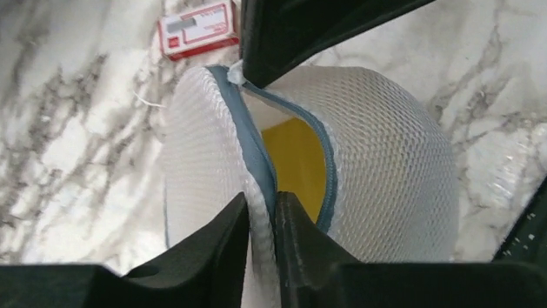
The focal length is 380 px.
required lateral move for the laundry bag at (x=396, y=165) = right
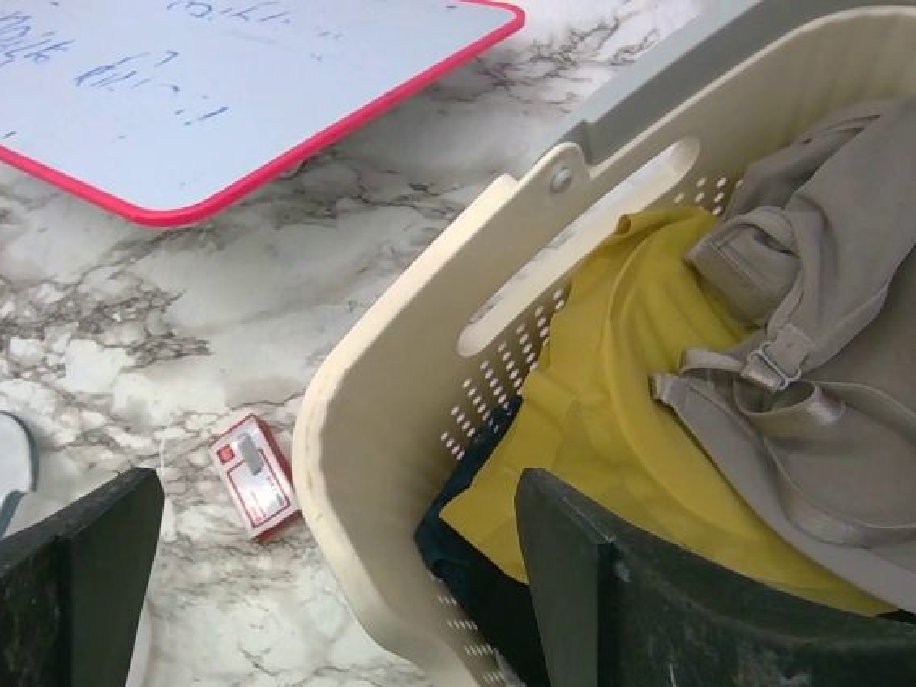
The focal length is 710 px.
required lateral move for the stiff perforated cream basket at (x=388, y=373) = right
